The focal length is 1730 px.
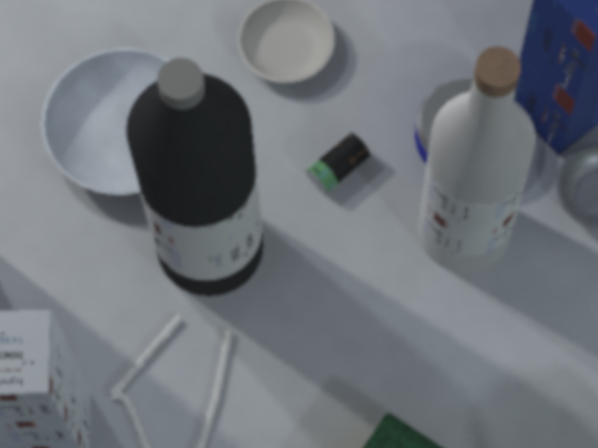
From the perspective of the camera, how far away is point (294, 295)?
1.410m

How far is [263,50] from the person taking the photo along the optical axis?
1.487 m

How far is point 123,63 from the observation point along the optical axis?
1467mm

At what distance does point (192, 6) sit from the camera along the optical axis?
1.508 m

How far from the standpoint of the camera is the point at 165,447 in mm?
1365

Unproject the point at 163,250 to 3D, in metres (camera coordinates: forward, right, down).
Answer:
(1.347, -0.105, 0.021)

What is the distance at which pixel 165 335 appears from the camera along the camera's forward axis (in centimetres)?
139.2

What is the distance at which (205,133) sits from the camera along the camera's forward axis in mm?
1169

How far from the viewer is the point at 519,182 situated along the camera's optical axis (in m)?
1.266

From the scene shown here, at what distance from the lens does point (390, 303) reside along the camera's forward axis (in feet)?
4.613
